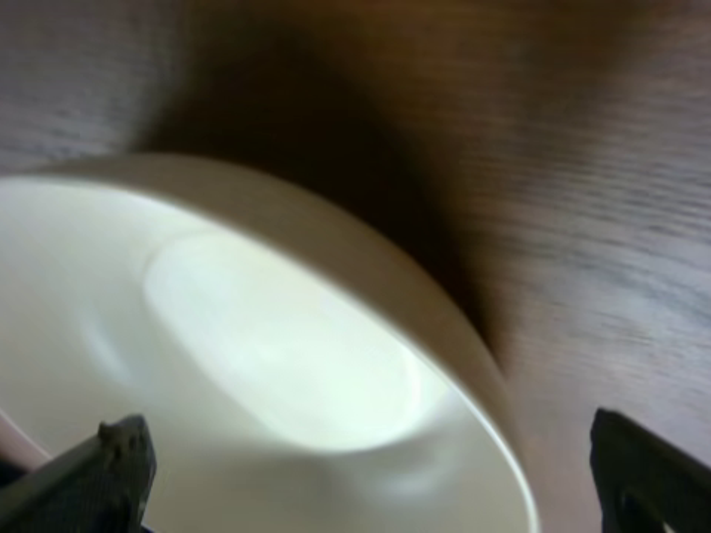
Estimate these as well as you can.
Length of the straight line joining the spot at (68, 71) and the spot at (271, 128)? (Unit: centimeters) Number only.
6.9
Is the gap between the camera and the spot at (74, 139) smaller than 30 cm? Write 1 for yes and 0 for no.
1
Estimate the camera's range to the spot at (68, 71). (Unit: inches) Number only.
5.7
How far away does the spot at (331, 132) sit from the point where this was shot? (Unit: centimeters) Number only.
12.7
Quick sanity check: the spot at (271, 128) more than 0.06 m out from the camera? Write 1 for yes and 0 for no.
1
